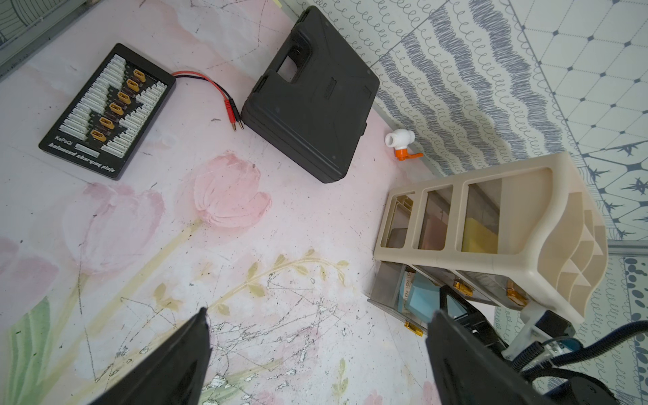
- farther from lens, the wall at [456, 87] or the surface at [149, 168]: the wall at [456, 87]
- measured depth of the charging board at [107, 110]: 264 millimetres
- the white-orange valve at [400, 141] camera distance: 523 millimetres
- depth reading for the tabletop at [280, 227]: 372 millimetres
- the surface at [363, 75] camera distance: 433 millimetres
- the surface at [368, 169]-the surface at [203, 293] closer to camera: the surface at [203, 293]
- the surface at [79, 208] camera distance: 250 millimetres
